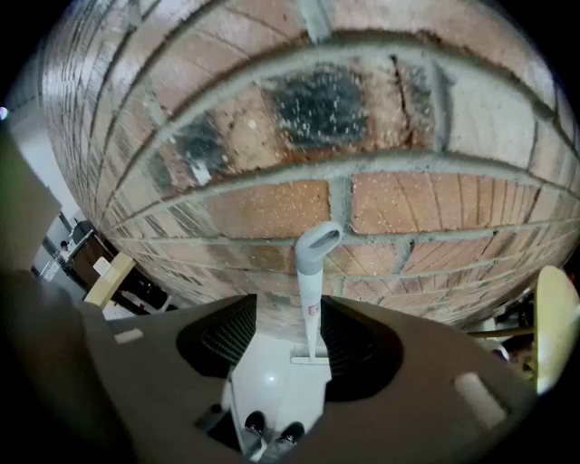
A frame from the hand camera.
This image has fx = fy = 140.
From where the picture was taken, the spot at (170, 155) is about 8.4 centimeters away.
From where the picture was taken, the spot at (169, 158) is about 8.6 centimeters away.
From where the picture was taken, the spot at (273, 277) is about 17.8 centimeters away.
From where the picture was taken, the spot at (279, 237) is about 12.1 centimeters away.
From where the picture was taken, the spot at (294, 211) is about 9.8 centimeters away.
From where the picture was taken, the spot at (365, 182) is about 7.3 centimeters away.
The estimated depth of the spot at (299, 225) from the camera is 10.6 centimeters.
